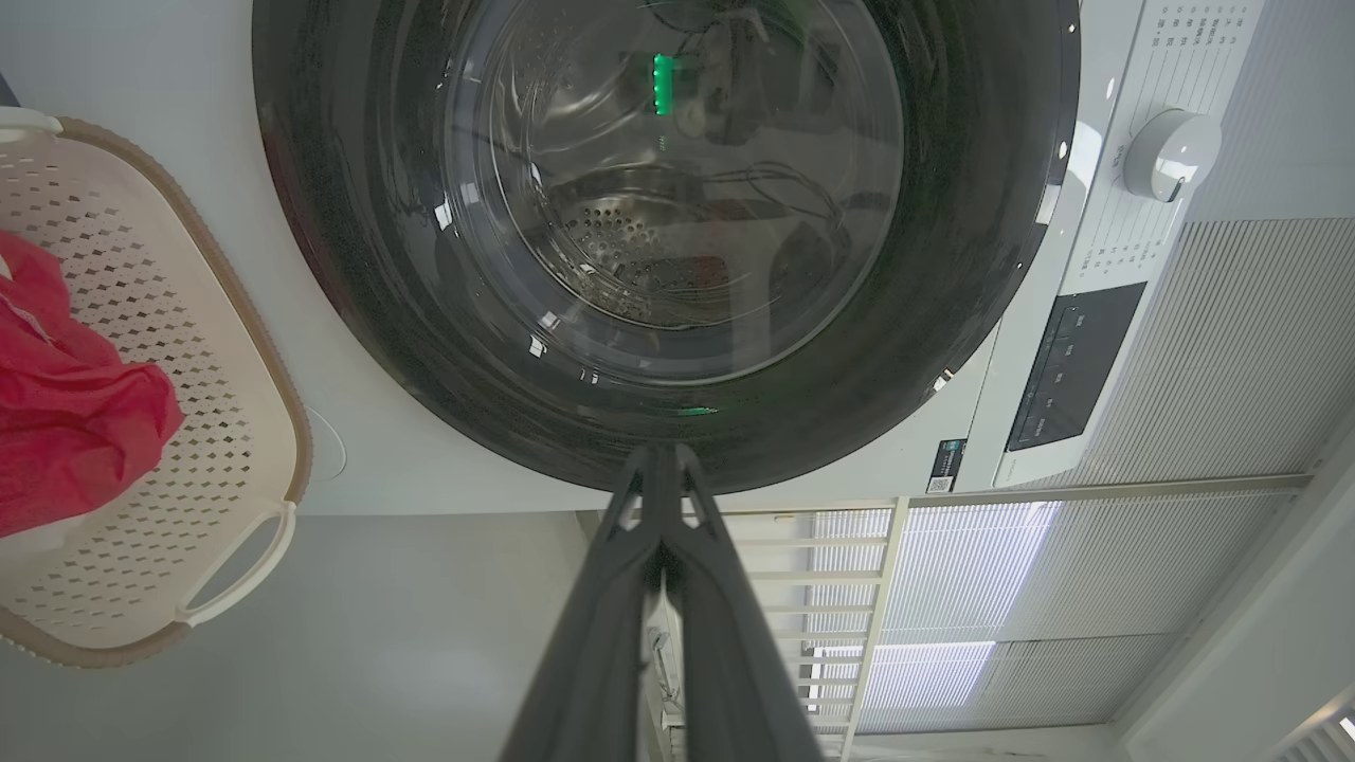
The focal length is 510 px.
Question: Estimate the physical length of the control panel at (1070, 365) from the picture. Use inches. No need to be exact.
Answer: 6

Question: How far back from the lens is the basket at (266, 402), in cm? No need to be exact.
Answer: 42

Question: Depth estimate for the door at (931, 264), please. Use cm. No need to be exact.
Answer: 35

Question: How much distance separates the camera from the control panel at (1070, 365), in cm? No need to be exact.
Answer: 43

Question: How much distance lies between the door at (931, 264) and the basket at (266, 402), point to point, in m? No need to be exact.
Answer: 0.53

